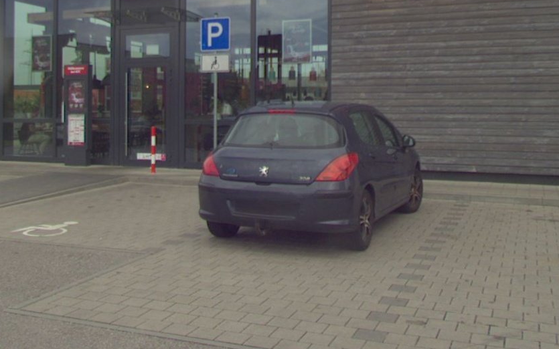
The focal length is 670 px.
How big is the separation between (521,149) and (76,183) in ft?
25.7

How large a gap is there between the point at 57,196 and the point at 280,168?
5479 millimetres

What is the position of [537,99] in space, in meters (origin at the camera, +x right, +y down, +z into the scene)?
(4.32, -1.25, 11.62)

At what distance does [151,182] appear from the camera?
1239 cm

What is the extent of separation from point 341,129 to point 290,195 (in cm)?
79

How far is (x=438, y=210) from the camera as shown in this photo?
31.3 ft

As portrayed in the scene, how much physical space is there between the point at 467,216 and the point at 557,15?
4.42 m

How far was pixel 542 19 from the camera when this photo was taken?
37.6 ft

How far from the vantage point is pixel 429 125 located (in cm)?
1223

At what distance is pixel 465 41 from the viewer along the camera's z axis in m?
11.9

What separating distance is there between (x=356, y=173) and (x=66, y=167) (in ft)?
32.1

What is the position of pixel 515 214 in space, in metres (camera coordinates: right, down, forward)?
(3.13, 0.50, 9.35)

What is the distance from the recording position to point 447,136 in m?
12.2

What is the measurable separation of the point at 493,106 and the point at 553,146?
3.70 feet

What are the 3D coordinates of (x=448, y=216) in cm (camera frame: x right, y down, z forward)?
(220, 52, 911)

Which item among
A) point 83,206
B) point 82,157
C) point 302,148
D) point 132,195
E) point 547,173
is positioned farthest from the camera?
point 82,157

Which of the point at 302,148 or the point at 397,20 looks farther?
the point at 397,20

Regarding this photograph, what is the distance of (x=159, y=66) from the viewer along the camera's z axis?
46.4ft

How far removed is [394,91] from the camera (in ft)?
40.8

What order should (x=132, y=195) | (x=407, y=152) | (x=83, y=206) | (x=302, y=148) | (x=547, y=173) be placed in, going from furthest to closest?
(x=547, y=173) > (x=132, y=195) > (x=83, y=206) > (x=407, y=152) > (x=302, y=148)

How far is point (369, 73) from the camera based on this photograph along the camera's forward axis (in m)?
12.5

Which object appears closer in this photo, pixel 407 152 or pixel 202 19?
pixel 407 152
